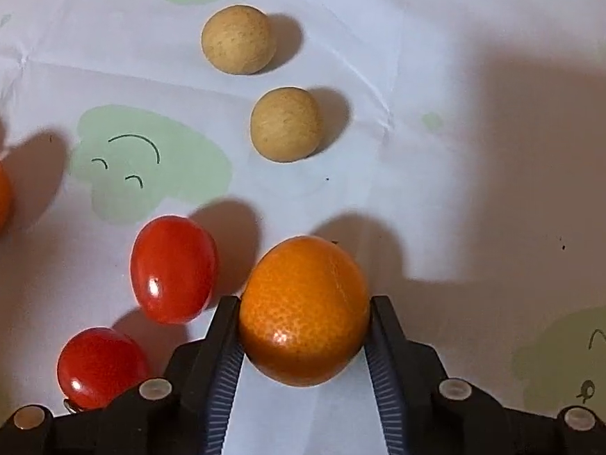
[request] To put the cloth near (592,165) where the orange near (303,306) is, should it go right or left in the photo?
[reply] left
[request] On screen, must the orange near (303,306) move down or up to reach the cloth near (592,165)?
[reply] up
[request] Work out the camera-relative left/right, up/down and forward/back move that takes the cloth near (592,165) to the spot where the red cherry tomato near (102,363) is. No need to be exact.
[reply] 0.17m left, 0.06m down and 0.03m back
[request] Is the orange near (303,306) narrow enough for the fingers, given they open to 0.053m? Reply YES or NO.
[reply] YES
